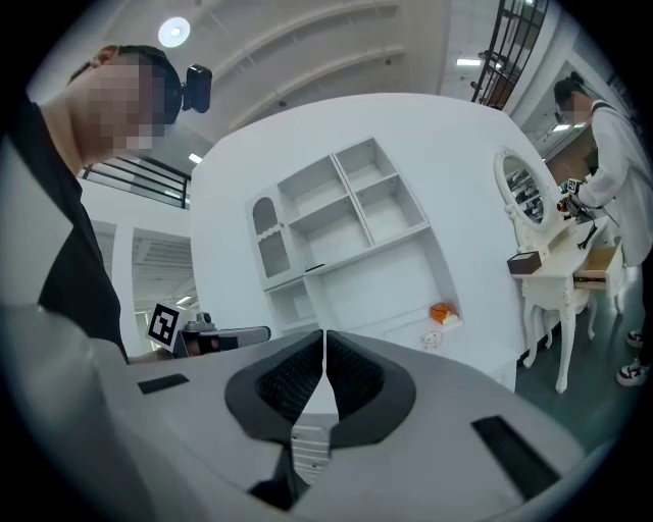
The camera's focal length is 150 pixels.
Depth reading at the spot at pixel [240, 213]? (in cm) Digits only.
135

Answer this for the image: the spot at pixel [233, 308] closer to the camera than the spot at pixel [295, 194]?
no

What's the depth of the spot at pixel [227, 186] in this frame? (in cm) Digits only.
148

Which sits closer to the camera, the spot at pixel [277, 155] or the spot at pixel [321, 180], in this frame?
spot at pixel [321, 180]

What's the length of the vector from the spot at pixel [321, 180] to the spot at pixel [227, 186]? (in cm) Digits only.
121

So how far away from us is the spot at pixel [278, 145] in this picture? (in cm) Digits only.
130

